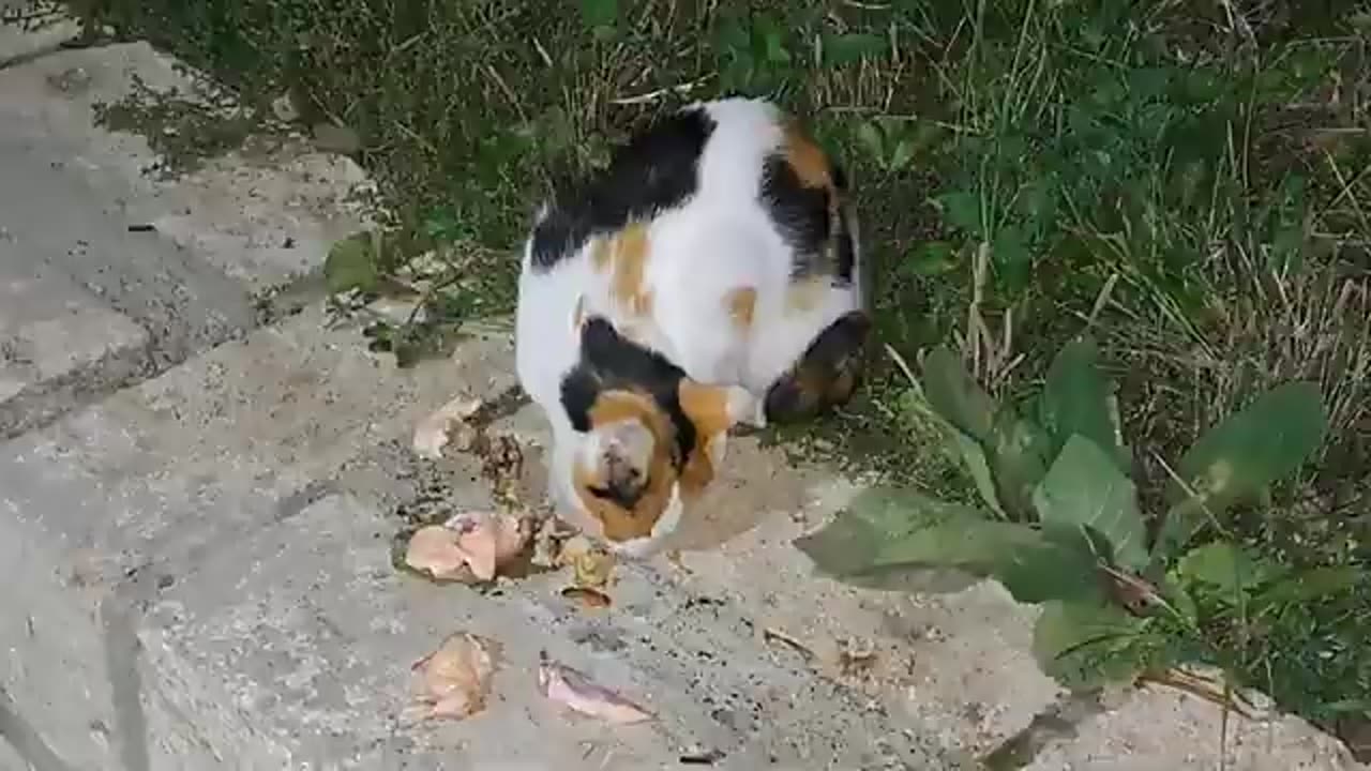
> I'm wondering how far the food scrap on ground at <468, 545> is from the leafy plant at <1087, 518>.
1.3 ft
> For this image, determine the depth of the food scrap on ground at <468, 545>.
6.6 ft
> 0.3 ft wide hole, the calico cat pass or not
No
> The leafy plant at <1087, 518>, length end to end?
1.1 ft
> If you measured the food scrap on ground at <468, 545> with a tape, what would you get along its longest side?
0.3 ft
